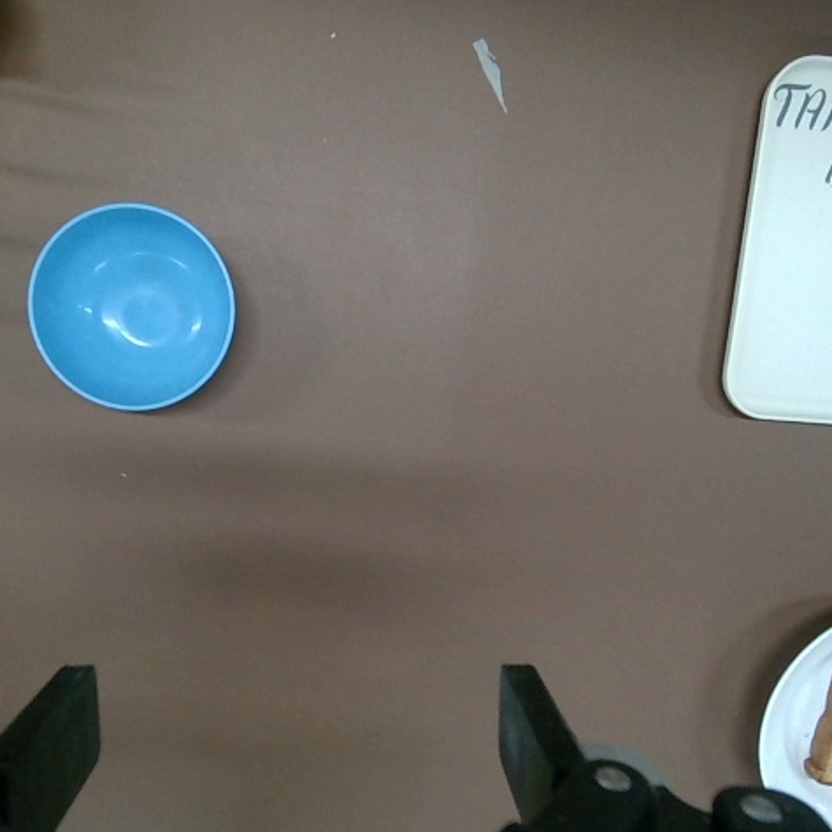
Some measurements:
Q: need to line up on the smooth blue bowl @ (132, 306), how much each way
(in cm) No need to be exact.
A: 14 centimetres left, 12 centimetres up
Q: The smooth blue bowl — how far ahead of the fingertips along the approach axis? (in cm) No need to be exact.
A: 33 centimetres
